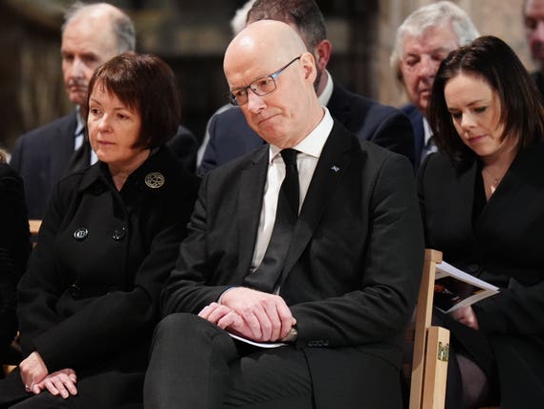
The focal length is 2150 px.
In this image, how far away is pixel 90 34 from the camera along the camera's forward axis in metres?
11.2

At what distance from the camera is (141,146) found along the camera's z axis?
7959 mm

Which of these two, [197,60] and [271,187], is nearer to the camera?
[271,187]

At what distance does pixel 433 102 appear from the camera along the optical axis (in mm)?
8294

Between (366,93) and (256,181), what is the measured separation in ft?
34.9

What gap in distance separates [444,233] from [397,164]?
0.93 m

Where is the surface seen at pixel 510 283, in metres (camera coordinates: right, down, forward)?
(0.86, 0.28, 7.72)

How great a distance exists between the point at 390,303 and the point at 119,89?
1.53 meters

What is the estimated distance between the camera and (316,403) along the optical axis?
21.5 feet

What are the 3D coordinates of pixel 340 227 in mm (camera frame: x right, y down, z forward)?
(227, 76, 7073)

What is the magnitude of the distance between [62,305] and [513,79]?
6.07 feet

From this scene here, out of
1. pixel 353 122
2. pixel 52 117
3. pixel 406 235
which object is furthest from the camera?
pixel 52 117

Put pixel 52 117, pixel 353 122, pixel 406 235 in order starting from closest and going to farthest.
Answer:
pixel 406 235
pixel 353 122
pixel 52 117

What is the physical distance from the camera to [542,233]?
7730mm

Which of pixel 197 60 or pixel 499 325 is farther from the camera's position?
pixel 197 60

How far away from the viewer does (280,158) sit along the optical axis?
24.6 ft

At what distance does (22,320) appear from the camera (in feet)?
25.4

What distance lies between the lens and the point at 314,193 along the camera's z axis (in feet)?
23.6

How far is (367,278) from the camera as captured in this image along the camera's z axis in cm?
696

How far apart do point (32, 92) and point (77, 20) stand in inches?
401

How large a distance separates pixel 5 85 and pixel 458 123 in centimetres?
1393

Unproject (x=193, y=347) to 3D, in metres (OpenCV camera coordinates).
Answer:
(-0.23, 0.42, 6.34)

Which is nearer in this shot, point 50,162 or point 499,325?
point 499,325
